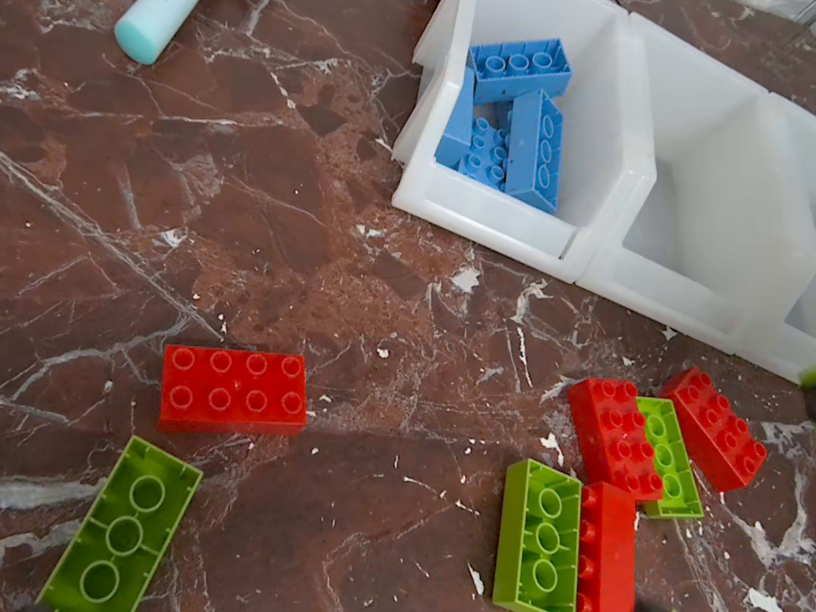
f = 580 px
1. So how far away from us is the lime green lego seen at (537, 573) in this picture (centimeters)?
approximately 27.4 centimeters
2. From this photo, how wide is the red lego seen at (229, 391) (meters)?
approximately 0.034 meters
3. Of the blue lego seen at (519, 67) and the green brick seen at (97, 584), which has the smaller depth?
the green brick
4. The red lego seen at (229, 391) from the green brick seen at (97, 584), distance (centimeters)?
approximately 8.4 centimeters
